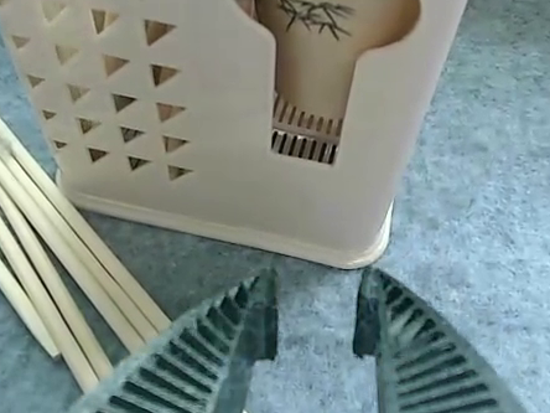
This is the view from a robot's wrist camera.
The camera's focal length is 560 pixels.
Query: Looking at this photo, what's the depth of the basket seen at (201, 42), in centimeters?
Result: 16.1 cm, roughly.
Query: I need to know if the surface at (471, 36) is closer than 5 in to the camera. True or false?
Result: False
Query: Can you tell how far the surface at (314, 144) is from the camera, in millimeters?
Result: 186 mm.
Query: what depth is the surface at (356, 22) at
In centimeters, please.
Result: The camera is 14.4 cm from the surface at (356, 22).
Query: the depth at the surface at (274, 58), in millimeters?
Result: Maybe 158 mm.
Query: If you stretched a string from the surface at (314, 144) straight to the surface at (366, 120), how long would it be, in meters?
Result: Just about 0.025 m.
